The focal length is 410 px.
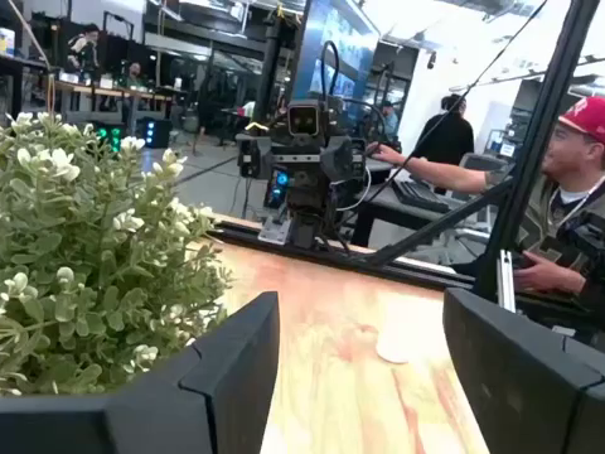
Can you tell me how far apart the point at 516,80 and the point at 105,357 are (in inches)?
179.25

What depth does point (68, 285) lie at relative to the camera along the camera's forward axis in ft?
0.54

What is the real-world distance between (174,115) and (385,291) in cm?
413.5

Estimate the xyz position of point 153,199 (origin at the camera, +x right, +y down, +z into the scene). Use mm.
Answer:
(-73, -13, 203)

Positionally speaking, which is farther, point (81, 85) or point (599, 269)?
point (81, 85)

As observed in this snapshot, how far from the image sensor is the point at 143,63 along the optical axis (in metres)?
4.08

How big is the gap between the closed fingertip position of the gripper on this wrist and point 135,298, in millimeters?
116

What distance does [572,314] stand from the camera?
0.77 metres

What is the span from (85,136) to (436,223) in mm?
626

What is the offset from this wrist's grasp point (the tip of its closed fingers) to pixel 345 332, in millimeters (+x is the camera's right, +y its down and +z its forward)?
(42, 117, 420)

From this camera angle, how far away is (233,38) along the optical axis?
4.30 meters

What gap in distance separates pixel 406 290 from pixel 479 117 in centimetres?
391.3

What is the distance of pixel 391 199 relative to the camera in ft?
4.25

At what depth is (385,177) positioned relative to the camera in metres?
1.40

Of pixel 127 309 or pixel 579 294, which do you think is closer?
pixel 127 309

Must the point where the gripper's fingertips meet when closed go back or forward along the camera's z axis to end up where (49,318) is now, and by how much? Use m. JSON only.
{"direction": "forward", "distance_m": 0.051}

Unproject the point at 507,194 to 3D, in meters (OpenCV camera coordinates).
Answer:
(0.371, -0.058, 0.720)

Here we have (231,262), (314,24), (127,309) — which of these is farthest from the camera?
(314,24)

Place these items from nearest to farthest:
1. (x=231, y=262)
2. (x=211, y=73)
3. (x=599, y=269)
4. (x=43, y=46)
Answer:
(x=231, y=262)
(x=599, y=269)
(x=43, y=46)
(x=211, y=73)

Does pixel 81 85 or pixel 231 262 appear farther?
pixel 81 85

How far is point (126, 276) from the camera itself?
0.19 m

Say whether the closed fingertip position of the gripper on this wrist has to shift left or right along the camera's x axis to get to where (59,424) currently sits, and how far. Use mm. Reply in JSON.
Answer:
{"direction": "left", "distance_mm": 36}

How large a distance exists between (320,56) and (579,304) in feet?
3.41

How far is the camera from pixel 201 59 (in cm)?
430.8

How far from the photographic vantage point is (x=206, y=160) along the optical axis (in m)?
4.03

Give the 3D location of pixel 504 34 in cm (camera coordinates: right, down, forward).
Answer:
(207.8, -197.4, 408.7)

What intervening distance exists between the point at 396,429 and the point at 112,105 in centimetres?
410.1
